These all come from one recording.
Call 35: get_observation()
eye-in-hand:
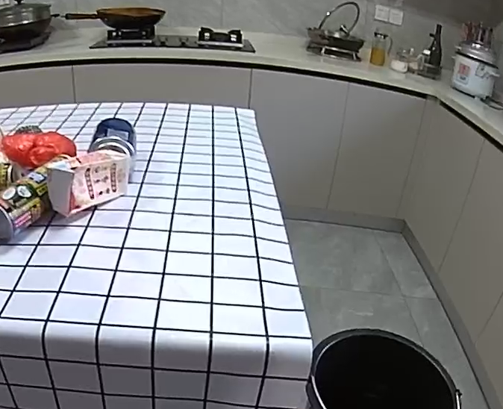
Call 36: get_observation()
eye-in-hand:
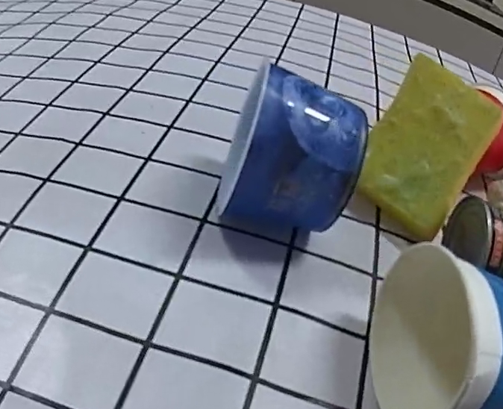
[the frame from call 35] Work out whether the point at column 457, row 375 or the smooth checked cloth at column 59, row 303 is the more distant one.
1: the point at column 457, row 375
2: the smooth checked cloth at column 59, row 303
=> 1
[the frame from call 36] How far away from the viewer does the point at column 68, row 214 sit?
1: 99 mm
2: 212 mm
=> 2
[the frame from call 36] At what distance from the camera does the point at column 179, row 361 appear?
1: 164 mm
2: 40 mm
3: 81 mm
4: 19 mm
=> 1
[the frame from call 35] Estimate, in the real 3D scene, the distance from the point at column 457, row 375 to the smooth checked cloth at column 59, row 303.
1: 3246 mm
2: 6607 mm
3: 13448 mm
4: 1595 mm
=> 4
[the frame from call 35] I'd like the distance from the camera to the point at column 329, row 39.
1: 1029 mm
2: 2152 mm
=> 2
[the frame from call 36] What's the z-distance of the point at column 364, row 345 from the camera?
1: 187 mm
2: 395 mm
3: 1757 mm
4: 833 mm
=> 1
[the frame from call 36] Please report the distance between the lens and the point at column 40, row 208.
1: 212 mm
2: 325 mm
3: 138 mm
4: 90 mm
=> 1
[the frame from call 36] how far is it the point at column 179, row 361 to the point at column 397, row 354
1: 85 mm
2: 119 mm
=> 1
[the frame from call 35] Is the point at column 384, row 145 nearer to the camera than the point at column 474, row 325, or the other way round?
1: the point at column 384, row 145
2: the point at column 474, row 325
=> 2
